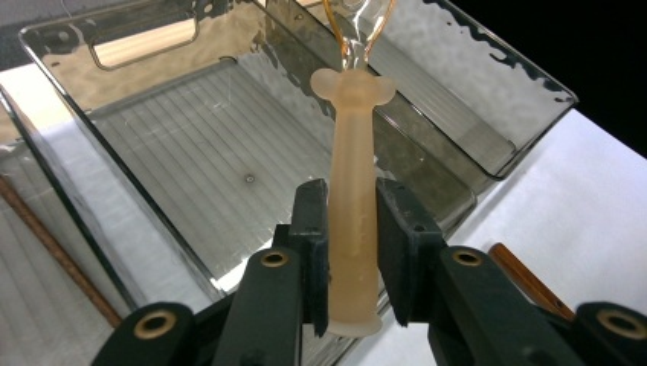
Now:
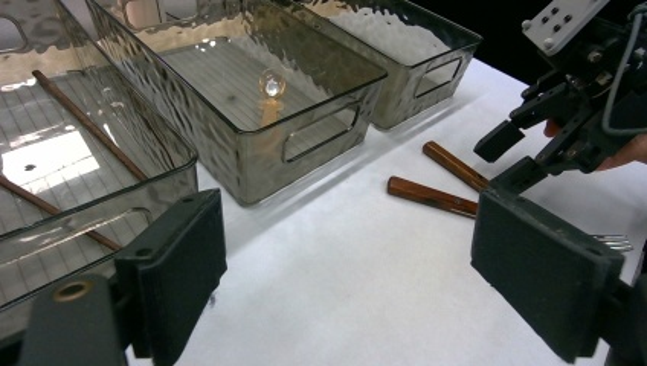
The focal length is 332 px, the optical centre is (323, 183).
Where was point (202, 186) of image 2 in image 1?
hidden
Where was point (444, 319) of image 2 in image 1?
out of view
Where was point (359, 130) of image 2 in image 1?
hidden
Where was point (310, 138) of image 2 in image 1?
hidden
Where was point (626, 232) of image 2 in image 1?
out of view
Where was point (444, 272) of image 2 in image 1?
out of view
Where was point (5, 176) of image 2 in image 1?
out of view
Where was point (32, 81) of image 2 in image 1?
out of view
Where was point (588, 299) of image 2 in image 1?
on the gripper
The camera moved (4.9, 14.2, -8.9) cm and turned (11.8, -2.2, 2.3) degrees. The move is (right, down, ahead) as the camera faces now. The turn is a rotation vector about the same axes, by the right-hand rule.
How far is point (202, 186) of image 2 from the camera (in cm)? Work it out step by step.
In image 1: hidden, so can't triangulate
Depth by eye ≈ 26.7 cm
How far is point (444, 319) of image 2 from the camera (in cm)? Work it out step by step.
In image 1: out of view, so can't triangulate
Depth by eye ≈ 22.3 cm
